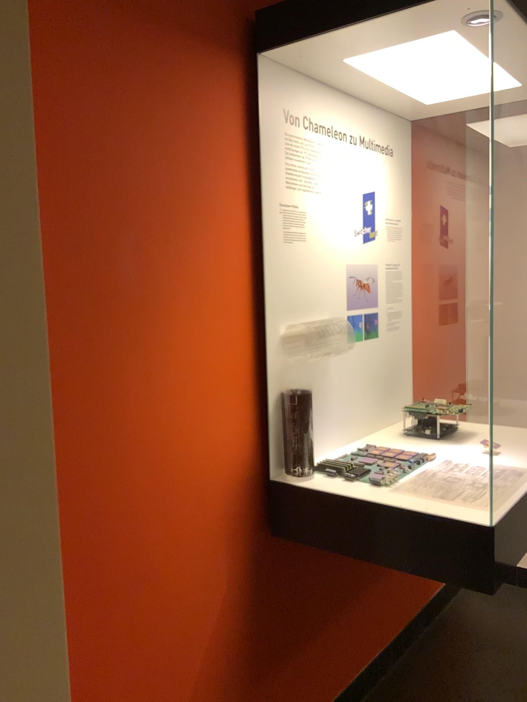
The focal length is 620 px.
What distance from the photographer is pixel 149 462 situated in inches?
52.6

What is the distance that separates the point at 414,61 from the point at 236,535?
1.31 m

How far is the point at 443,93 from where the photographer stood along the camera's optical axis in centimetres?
180

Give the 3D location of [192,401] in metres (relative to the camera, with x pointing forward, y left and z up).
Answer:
(1.45, 0.16, -0.12)

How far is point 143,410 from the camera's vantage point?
1320 millimetres

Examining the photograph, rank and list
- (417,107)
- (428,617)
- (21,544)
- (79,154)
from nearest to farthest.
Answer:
(21,544) < (79,154) < (417,107) < (428,617)

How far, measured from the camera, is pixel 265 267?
161cm

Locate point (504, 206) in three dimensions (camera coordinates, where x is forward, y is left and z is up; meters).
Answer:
(1.83, -0.71, 0.42)

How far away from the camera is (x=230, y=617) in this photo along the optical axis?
159 cm

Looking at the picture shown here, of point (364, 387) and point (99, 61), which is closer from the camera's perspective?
point (99, 61)

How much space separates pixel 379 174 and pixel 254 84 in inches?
21.2

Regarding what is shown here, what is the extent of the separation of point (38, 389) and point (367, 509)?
0.83 meters

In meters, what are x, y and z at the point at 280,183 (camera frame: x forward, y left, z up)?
(1.67, -0.05, 0.45)

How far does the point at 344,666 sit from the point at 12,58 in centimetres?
197

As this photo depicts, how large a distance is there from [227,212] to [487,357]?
2.27 ft

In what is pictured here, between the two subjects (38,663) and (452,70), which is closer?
(38,663)

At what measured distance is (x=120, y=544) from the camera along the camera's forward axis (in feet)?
4.20

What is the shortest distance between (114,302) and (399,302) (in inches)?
41.9

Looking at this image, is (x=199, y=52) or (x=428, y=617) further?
(x=428, y=617)

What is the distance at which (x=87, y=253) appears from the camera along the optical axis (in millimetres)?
1188

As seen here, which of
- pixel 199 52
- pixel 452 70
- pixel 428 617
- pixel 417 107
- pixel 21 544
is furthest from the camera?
pixel 428 617

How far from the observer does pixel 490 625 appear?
253 cm

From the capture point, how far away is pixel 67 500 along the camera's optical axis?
3.86ft
